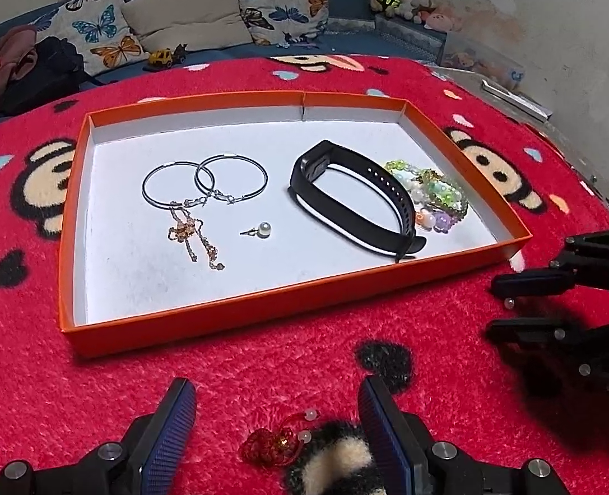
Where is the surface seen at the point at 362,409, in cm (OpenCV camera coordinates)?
(2.1, 5.6, 11.0)

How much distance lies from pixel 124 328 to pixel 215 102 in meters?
0.206

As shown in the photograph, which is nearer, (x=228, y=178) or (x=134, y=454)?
(x=134, y=454)

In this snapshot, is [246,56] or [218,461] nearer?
[218,461]

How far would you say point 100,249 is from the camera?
17.5cm

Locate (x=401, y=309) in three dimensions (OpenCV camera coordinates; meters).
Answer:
(0.057, 0.035, 0.192)

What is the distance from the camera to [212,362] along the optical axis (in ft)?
0.488

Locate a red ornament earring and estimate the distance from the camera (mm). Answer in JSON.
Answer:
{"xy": [276, 444], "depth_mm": 118}

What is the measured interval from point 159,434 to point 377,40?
2356mm

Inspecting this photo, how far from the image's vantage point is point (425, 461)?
6.9 centimetres

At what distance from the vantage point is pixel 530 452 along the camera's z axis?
139 millimetres

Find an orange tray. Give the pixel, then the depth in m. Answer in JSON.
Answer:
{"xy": [276, 302], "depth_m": 0.153}

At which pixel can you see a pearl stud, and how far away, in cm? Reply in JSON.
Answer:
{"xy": [263, 230], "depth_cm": 20.1}

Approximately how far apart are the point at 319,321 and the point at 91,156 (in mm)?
205

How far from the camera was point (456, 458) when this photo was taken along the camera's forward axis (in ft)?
0.224

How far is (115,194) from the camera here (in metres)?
0.205

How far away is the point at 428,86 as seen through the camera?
46.8 cm

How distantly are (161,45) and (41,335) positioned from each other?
1.607 metres

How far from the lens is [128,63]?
47.48 inches

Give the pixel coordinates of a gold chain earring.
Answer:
[185, 231]

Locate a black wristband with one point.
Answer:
(354,206)

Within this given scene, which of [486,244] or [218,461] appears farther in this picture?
[486,244]
